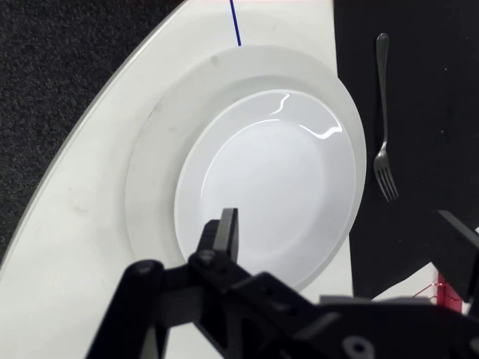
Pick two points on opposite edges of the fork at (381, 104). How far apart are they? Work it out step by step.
True size ≈ 18.8 cm
Edge pixels: (377, 36), (387, 200)
Size in the image = √((387 − 377)² + (200 − 36)²) = 164 px
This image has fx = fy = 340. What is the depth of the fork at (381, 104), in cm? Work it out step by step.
Depth = focal length × true size ÷ size in the image = 340 × 18.8 ÷ 164 = 39.0 cm
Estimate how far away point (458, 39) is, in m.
0.427
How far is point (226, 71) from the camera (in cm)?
25.6
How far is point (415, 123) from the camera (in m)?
0.417
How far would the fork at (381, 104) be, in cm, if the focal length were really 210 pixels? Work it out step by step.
Depth = focal length × true size ÷ size in the image = 210 × 18.8 ÷ 164 = 24.1 cm
